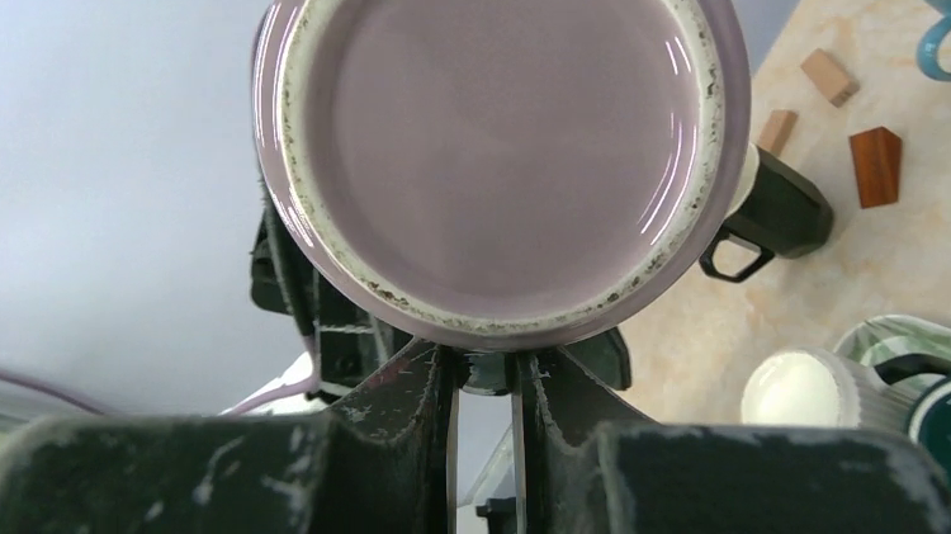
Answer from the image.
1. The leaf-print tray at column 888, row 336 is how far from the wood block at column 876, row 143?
Approximately 6.4 inches.
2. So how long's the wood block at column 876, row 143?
Approximately 2.5 inches.
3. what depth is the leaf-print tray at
Approximately 15.6 inches.
